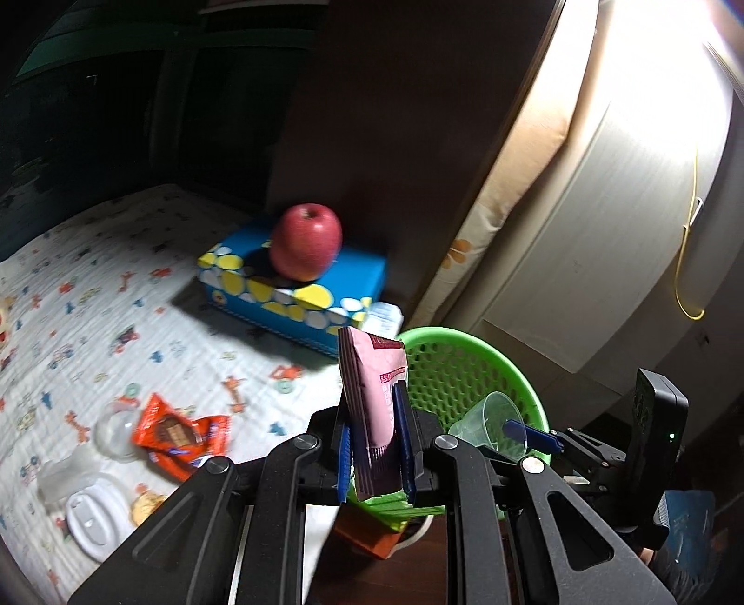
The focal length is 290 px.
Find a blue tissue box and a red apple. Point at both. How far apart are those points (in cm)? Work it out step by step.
Blue tissue box: at (241, 282), depth ≈ 31.4 cm
Red apple: at (306, 238), depth ≈ 28.9 cm
Gap across the image ≈ 9.5 cm
Depth gap = 31.4 - 28.9 = 2.5 cm
Total distance = √(gap across the image² + depth gap²) = √(9.5² + 2.5²) = 9.8 cm
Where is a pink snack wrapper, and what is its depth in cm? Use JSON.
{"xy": [373, 362], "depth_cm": 10.2}
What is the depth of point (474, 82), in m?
0.254
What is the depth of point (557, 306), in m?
0.604
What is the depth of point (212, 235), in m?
0.489
